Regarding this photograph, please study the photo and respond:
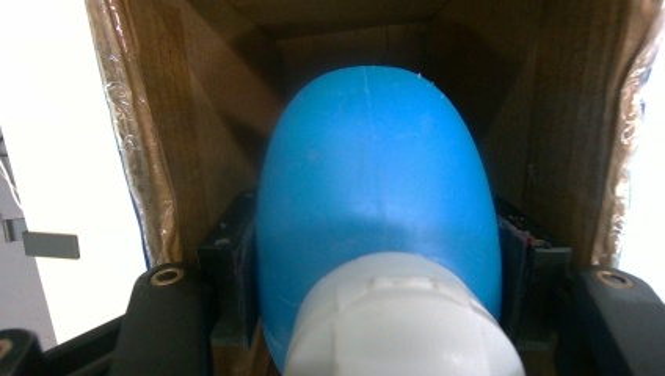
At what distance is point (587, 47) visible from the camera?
0.089m

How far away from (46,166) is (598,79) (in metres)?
0.352

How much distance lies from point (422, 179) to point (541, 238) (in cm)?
3.1

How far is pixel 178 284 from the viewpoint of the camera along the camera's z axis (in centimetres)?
6.6

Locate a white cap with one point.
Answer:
[400, 321]

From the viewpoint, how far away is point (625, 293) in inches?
2.45

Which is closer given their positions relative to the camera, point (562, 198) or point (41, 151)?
point (562, 198)

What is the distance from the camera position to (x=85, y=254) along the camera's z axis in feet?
0.957

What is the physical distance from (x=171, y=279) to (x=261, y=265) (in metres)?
0.020

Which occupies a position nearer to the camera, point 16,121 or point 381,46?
point 381,46

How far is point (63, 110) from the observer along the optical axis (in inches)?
10.16

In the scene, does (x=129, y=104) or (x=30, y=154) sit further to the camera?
(x=30, y=154)

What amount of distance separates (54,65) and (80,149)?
63mm

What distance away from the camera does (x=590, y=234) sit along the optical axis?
0.234 feet

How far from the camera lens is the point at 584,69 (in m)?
0.091

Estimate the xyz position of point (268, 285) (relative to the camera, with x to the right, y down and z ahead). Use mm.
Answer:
(-15, 23, 79)

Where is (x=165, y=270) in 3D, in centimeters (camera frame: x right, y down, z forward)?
(-3.4, 1.7, 7.0)

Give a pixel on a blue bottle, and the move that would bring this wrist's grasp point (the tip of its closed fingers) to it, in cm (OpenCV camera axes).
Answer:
(377, 206), offset (0.0, -0.4, -4.3)

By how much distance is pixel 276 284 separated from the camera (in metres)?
0.077
